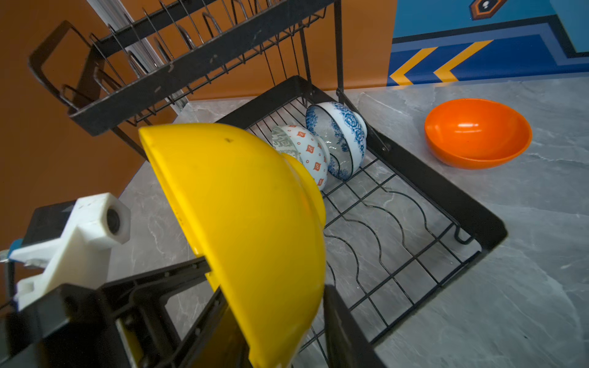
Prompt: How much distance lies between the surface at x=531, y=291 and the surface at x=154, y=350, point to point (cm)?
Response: Approximately 34.7 cm.

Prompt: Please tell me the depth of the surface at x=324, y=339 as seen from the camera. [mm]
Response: Around 240 mm.

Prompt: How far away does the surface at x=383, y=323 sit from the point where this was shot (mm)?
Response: Close to 235 mm.

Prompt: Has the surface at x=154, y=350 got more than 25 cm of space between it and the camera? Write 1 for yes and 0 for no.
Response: 0

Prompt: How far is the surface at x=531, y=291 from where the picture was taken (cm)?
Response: It's roughly 21.9 cm from the lens.

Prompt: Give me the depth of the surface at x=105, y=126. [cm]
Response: Close to 15.0 cm.

